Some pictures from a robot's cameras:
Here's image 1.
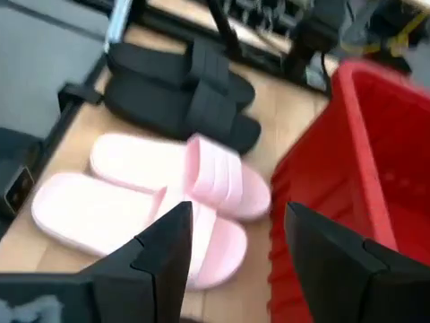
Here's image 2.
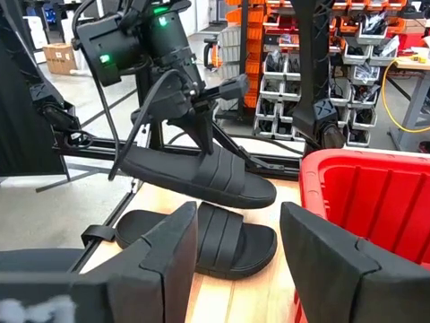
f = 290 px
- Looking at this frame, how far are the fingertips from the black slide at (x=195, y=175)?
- Roughly 13.6in
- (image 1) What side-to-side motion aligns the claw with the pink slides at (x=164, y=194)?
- Left: 2.7in
